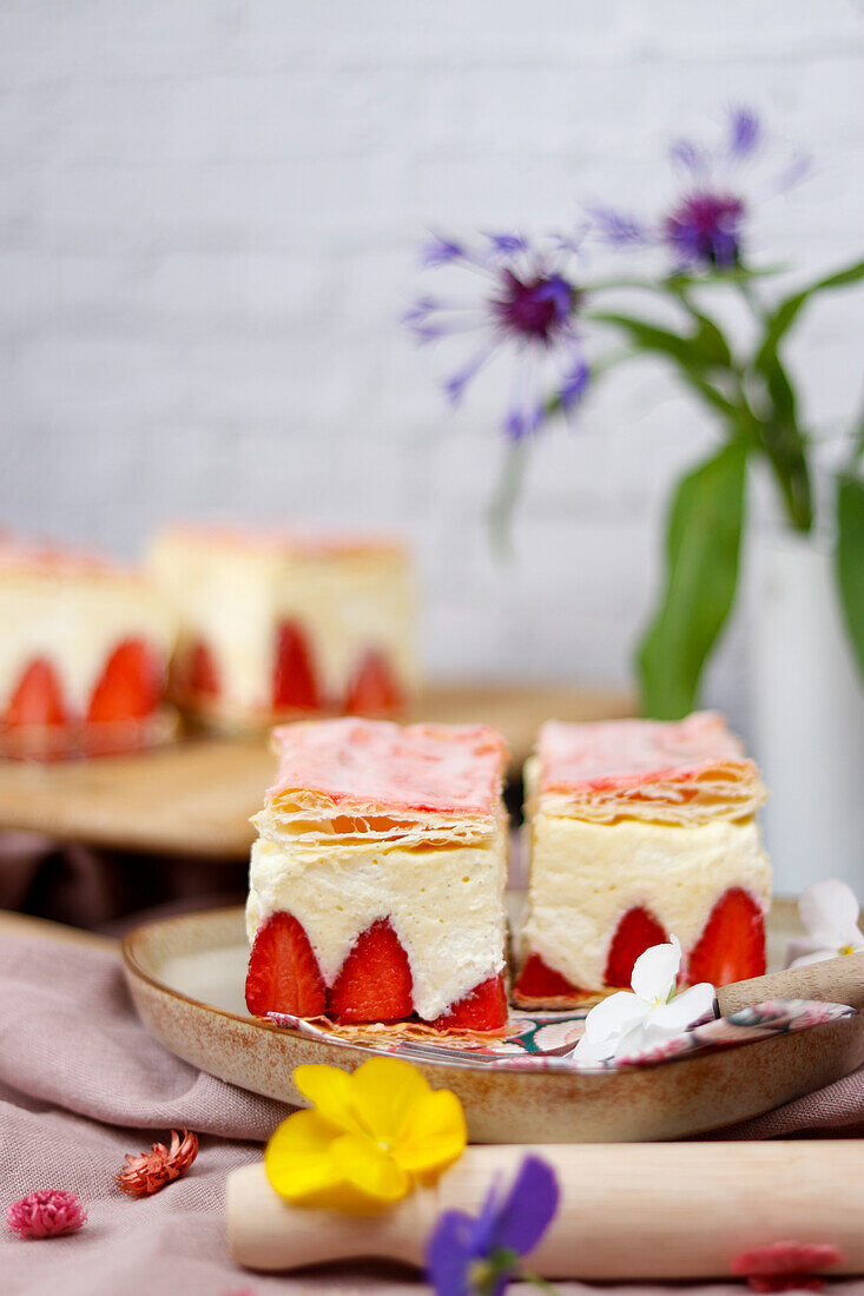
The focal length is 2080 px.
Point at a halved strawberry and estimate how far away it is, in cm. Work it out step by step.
Location: (284, 971)
Endpoints: (272, 914), (295, 1016)
Size in the image = √((295 − 272)² + (1016 − 914)²) = 105 px
Physical size ≈ 2.5 cm
Depth = focal length × physical size / size in the image = 2080 × 2.5 / 105 = 49.5 cm
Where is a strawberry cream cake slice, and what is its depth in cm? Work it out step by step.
Location: (382, 877)
Endpoints: (374, 1022), (387, 721)
Size in the image = √((387 − 374)² + (1022 − 721)²) = 301 px
Physical size ≈ 7.2 cm
Depth = focal length × physical size / size in the image = 2080 × 7.2 / 301 = 49.8 cm
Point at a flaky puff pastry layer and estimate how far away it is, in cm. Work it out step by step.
Location: (642, 772)
Endpoints: (526, 768), (759, 777)
Size in the image = √((759 − 526)² + (777 − 768)²) = 233 px
Physical size ≈ 5.8 cm
Depth = focal length × physical size / size in the image = 2080 × 5.8 / 233 = 51.8 cm
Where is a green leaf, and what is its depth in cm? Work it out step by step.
Location: (694, 583)
Endpoints: (660, 718), (731, 443)
Size in the image = √((731 − 660)² + (718 − 443)²) = 284 px
Physical size ≈ 9.6 cm
Depth = focal length × physical size / size in the image = 2080 × 9.6 / 284 = 70.3 cm
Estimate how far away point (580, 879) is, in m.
0.512
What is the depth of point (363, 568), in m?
0.888
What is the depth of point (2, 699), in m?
0.827
